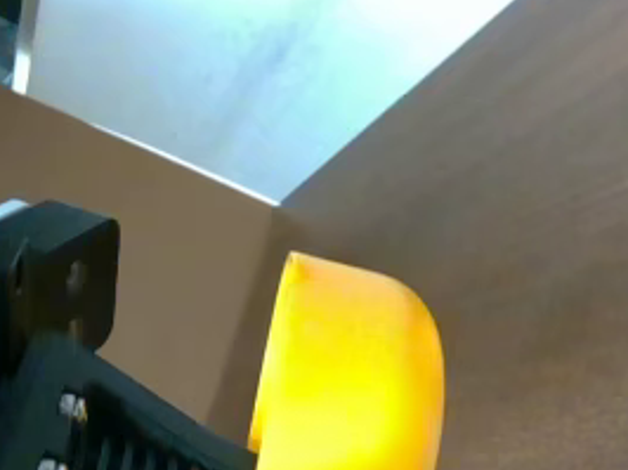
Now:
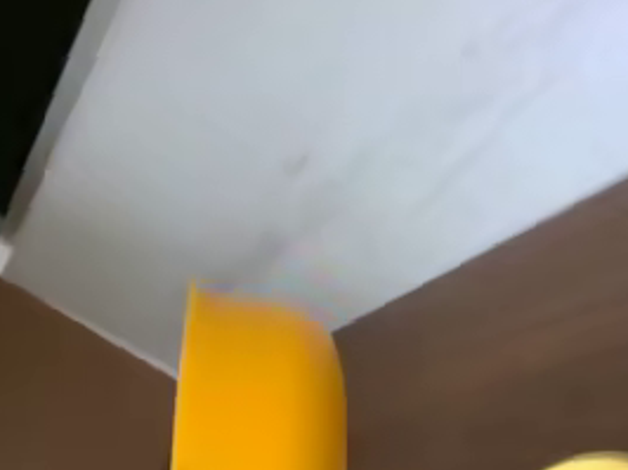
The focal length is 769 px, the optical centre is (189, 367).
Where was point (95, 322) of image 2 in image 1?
[132, 132]
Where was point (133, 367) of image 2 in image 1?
[179, 179]
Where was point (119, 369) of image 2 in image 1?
[164, 183]
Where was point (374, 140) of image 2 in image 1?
out of view
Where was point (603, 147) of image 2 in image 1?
out of view
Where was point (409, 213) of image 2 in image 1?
out of view
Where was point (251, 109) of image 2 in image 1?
out of view
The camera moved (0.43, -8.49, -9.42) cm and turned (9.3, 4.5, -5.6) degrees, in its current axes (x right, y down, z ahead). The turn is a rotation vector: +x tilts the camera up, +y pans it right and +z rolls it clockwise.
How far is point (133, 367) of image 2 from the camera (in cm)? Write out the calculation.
Match in image 1: (179, 179)
Lens distortion: small
Without the rotation = (179, 179) rotated by (-9.3, -4.5, 5.6) degrees = (131, 304)
Disparity in y = 304 − 367 = -63 px
Pixels from centre = 304 − 367 = -63 px
Depth = (focal length × move down − pixels from centre × move ahead) / disparity = (769 × (-8.49) − (-63) × (-9.42)) / (-63) = (-6528.81 − 593.46) / (-63) = -7122.27 / (-63) = 113.1 cm
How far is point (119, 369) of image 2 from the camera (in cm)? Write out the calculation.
Match in image 1: (164, 183)
Lens distortion: small
Without the rotation = (164, 183) rotated by (-9.3, -4.5, 5.6) degrees = (116, 306)
Disparity in y = 306 − 369 = -63 px
Pixels from centre = 306 − 367 = -61 px
Depth = (focal length × move down − pixels from centre × move ahead) / disparity = (769 × (-8.49) − (-61) × (-9.42)) / (-63) = (-6528.81 − 574.62) / (-63) = -7103.43 / (-63) = 112.8 cm
